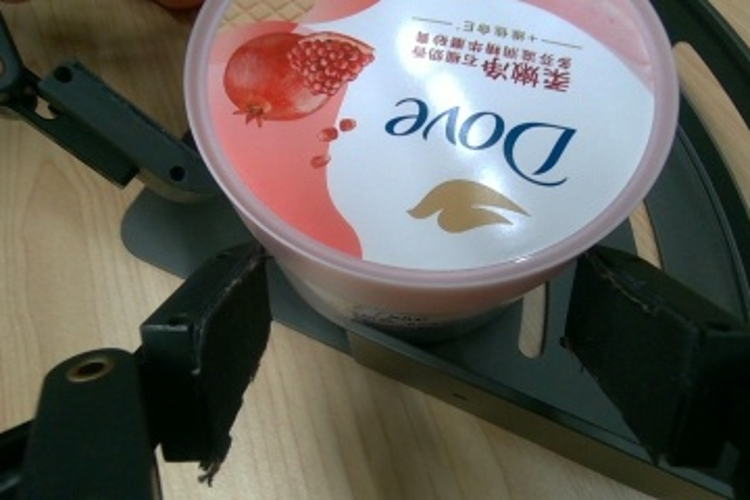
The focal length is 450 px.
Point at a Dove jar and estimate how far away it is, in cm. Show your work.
Position in the image: (434, 134)
Opposite edges: (211, 169), (659, 169)
Apparent size = 659 - 211 = 448 px
Actual size ≈ 7.0 cm
Depth = focal length · actual size / apparent size = 450 · 7.0 / 448 = 7.0 cm
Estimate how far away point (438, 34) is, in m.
0.08
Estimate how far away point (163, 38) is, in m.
0.21
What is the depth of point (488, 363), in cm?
14.6
